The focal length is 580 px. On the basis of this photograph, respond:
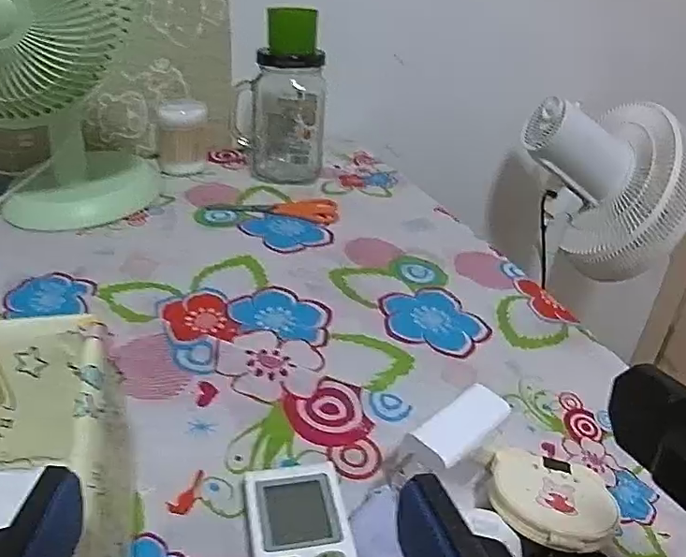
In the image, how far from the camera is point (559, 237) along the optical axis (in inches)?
32.40

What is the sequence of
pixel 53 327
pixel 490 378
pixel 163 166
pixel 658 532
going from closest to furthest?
pixel 53 327, pixel 658 532, pixel 490 378, pixel 163 166

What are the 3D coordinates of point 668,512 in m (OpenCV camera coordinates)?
(0.197, 0.128, 0.278)

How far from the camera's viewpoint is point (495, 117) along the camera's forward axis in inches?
34.08

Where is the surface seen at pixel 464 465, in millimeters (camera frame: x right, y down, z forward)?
(67, 97, 292)

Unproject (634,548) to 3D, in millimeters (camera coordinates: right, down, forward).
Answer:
(163, 136, 257)

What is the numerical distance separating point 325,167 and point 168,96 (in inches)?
8.07

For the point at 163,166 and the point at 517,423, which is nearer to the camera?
the point at 517,423

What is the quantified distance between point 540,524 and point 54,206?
480mm

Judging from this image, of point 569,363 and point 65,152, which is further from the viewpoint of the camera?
point 65,152

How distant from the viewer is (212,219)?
525mm

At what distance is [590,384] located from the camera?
0.37m

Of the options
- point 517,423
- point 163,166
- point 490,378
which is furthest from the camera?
point 163,166

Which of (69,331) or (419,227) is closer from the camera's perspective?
(69,331)

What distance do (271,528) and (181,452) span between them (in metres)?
0.08

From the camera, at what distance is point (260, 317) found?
1.312ft

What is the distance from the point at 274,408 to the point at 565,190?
24.77 inches

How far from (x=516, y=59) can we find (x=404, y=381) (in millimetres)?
666

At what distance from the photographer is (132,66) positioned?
0.61 metres

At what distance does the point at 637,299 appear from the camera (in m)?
1.29

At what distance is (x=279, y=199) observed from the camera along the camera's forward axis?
22.73 inches

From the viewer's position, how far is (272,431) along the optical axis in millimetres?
308

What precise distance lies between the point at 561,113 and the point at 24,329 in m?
0.71
